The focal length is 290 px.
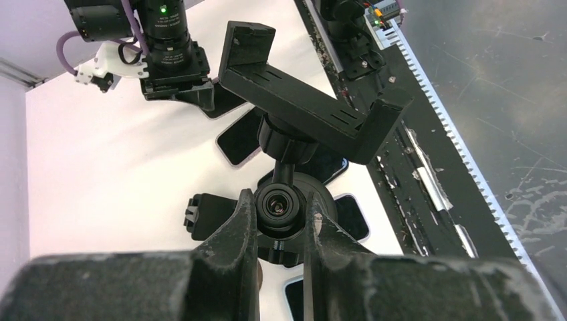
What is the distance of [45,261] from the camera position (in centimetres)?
3.5

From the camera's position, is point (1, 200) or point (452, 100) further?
point (1, 200)

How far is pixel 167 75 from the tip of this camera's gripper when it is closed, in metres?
0.339

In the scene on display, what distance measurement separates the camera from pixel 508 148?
1.374ft

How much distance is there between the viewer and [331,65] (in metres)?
0.527

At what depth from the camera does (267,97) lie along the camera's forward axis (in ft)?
0.358

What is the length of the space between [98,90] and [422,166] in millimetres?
700

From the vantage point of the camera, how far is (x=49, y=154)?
2.139ft

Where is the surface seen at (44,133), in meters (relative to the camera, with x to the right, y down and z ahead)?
(-0.573, -0.066, 0.673)

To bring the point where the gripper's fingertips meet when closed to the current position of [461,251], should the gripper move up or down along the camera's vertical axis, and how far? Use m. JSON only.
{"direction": "down", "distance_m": 0.107}

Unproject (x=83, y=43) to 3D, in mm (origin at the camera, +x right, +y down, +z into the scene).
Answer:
(-508, -292, 710)

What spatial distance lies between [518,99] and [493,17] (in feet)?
0.495

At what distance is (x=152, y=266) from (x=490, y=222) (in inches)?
18.89

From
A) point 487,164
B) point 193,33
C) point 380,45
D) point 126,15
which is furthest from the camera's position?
point 193,33

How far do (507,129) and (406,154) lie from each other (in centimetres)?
14.6

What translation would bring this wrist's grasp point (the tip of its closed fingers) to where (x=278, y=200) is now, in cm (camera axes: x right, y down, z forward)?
(-0.2, -0.2, -2.6)

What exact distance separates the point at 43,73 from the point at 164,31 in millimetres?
641

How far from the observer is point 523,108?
0.426m

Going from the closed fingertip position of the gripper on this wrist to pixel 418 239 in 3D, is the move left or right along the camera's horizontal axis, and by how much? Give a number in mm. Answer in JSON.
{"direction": "right", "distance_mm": 193}

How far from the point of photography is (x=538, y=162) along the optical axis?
0.405 meters

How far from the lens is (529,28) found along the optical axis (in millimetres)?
452

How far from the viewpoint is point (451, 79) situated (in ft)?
1.522

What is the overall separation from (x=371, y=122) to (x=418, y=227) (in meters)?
0.389

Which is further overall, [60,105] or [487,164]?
[60,105]

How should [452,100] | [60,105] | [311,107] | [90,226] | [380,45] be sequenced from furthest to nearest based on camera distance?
[60,105]
[90,226]
[380,45]
[452,100]
[311,107]

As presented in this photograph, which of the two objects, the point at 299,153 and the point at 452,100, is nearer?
the point at 299,153

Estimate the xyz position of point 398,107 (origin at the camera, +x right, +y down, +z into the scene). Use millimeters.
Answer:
(33, -16, 88)
